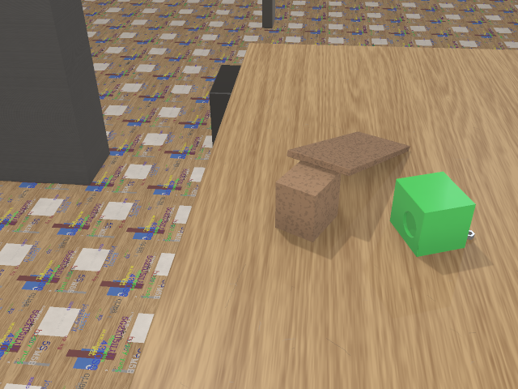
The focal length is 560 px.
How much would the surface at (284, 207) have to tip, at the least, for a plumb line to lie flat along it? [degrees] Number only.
0
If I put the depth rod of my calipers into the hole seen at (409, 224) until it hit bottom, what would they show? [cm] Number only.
0.4
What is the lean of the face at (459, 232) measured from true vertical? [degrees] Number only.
0
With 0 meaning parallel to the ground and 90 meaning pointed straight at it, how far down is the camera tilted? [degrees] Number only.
35
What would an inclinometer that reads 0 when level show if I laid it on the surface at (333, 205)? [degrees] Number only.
90
